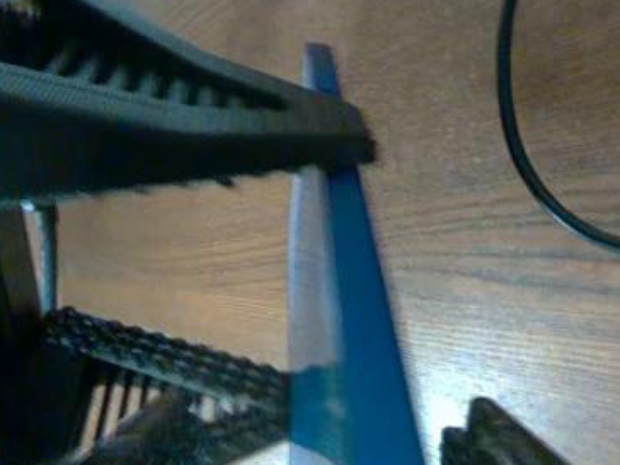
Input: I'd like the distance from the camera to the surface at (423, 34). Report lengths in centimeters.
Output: 22.2 cm
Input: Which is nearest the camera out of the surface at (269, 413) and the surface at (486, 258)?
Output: the surface at (269, 413)
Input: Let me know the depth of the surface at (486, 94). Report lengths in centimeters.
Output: 20.0 cm
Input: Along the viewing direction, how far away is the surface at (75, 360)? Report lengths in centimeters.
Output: 15.3 cm
